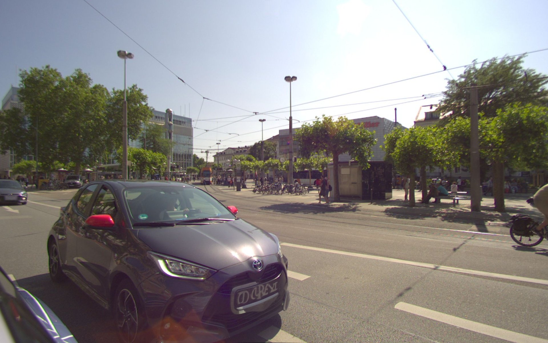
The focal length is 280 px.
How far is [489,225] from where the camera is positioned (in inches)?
442

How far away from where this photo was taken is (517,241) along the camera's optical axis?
23.4 ft

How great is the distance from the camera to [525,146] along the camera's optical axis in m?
12.5

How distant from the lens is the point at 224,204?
845 inches

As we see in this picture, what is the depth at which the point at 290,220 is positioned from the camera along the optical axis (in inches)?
485

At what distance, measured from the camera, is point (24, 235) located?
8016mm

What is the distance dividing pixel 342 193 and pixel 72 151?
4328cm

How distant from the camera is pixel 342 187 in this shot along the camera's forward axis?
21.2 metres

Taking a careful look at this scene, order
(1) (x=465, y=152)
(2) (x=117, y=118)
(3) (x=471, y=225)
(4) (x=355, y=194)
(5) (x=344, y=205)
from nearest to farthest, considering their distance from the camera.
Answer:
(3) (x=471, y=225) < (1) (x=465, y=152) < (5) (x=344, y=205) < (4) (x=355, y=194) < (2) (x=117, y=118)

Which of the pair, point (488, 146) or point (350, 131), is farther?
point (350, 131)

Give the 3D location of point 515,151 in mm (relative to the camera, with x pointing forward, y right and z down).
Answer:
(15385, 13295, -993)

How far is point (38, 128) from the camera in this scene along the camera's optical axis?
4158 centimetres

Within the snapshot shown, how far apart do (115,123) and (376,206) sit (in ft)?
151

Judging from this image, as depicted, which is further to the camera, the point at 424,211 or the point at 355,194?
the point at 355,194

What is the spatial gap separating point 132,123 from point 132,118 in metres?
2.22

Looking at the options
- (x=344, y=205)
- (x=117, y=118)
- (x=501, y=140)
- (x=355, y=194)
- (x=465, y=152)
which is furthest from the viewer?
(x=117, y=118)

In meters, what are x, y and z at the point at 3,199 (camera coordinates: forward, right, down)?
(16.45, -15.39, 1.64)

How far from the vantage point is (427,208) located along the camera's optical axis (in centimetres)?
1668

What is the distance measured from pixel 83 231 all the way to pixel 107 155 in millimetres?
48825

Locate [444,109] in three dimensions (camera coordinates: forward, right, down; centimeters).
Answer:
(3424, 2099, -717)

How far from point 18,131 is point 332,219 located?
49.7 meters

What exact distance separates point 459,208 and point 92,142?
45.2 metres
